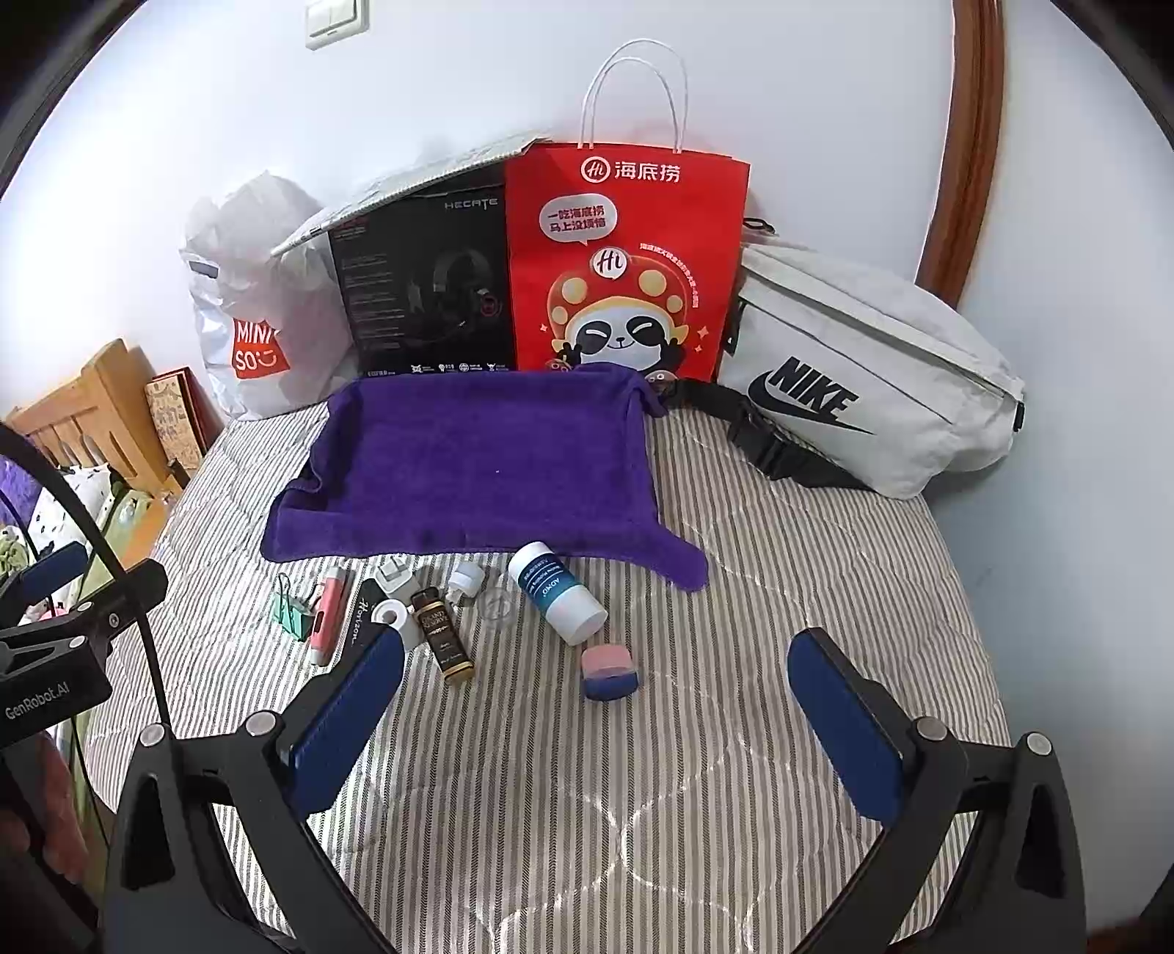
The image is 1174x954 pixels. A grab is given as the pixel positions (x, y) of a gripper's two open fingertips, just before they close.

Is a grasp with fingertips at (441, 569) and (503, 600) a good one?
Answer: Yes

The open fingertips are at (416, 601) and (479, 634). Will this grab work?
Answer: No

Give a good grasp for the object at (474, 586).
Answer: [[448, 575], [492, 595]]

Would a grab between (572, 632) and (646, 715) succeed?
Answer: No

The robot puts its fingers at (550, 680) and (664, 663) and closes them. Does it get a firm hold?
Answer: Yes

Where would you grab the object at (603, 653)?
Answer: [[568, 676], [649, 672]]

